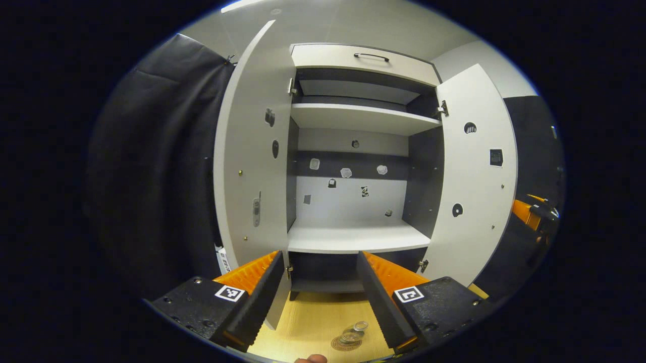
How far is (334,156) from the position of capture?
641 mm

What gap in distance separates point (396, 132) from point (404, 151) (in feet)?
0.342

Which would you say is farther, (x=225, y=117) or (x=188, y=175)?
(x=188, y=175)

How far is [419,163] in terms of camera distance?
539 mm

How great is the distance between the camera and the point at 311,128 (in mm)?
633

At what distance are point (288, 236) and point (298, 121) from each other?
1.476 ft

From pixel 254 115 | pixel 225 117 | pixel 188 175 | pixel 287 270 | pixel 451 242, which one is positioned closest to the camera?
pixel 225 117

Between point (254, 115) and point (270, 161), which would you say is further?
point (270, 161)

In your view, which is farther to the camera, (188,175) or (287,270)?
(188,175)

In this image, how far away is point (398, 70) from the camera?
0.349 meters

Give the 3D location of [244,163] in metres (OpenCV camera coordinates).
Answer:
(-0.100, -0.030, 0.188)

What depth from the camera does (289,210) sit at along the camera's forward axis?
524 mm

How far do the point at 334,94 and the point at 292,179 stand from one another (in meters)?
0.449

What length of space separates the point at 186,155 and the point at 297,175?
1.612 ft

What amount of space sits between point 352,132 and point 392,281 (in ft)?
2.082

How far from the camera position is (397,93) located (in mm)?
495

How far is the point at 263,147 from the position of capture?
25.0 centimetres

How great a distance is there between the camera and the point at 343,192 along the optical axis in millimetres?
655

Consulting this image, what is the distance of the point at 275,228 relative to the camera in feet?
1.042

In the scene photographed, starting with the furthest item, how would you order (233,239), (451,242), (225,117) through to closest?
(451,242) → (233,239) → (225,117)

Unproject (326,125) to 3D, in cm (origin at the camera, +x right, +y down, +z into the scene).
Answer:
(1.5, -25.7, 58.9)

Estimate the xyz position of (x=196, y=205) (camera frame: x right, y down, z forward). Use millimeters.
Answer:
(-557, 110, 547)

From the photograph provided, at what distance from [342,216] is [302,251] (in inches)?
12.25
